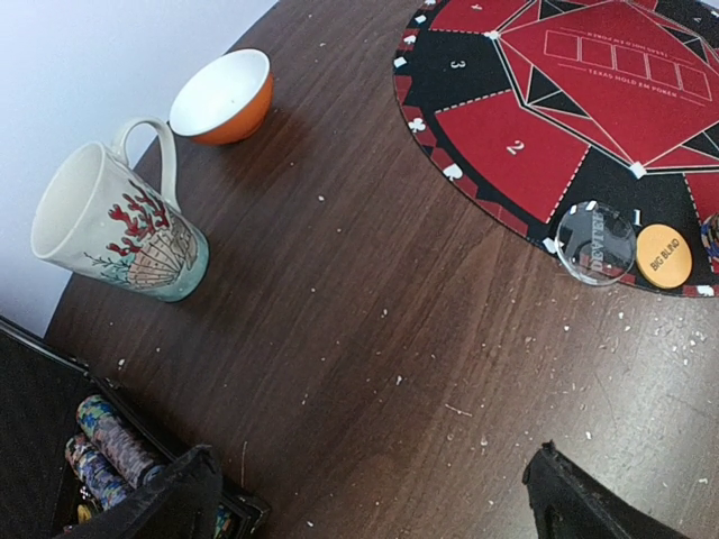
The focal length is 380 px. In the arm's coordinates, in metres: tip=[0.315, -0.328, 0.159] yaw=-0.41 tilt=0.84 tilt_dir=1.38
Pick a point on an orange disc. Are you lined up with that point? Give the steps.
Orange disc: at (663, 249)
Where the gripper would land if lowered straight down: (432, 444)
Gap right in the picture ≈ 0.180 m
Gap up in the picture ≈ 0.114 m
Picture right, in the arm's axes = (cos(yaw), sin(yaw)) = (cos(-0.41), sin(-0.41)) = (0.917, -0.399)
Picture up, in the arm's axes = (-sin(yaw), cos(yaw)) = (0.399, 0.917)
Move = gap right × picture right + gap up × picture up = 0.180 × (0.917, -0.399) + 0.114 × (0.399, 0.917) = (0.211, 0.033) m
Goal = tip + move = (0.315, -0.328) + (0.211, 0.033) = (0.526, -0.295) m
Distance to move = √(0.211² + 0.033²) = 0.214 m
Lined up (within 0.02 m)? 0.214 ≥ 0.02, so no
